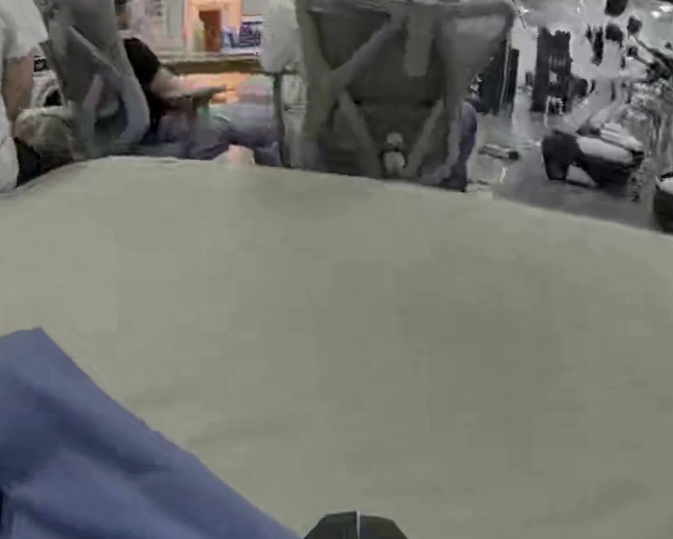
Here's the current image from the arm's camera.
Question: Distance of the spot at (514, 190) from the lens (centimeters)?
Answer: 311

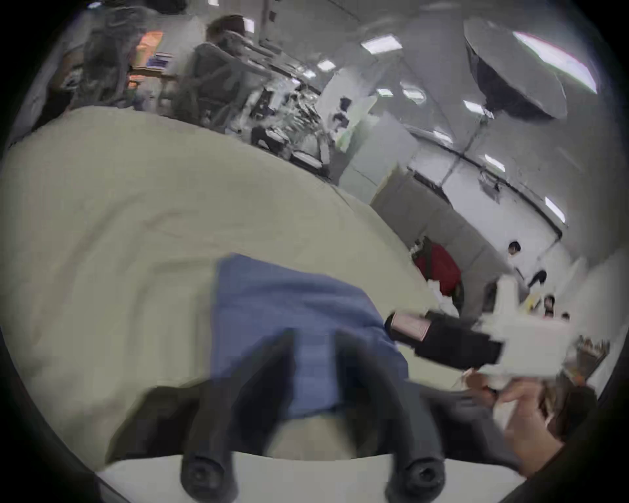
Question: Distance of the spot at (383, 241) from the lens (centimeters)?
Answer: 79

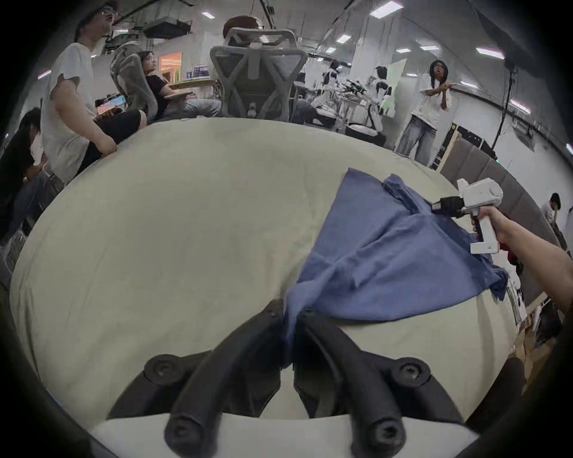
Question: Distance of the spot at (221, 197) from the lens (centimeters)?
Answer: 28

